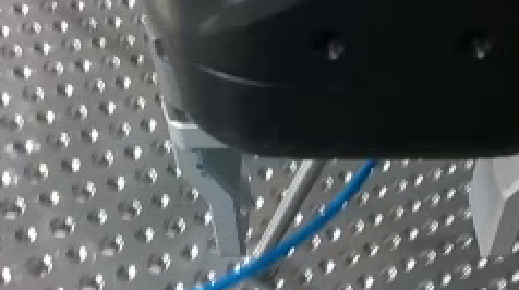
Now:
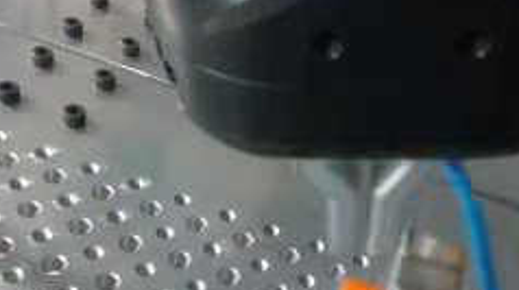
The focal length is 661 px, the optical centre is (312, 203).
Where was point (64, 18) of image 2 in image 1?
out of view
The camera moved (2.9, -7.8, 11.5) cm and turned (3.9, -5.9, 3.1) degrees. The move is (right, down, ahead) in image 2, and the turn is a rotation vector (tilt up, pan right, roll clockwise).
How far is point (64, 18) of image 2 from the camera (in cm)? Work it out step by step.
In image 1: out of view, so can't triangulate
Estimated depth ≈ 34.2 cm
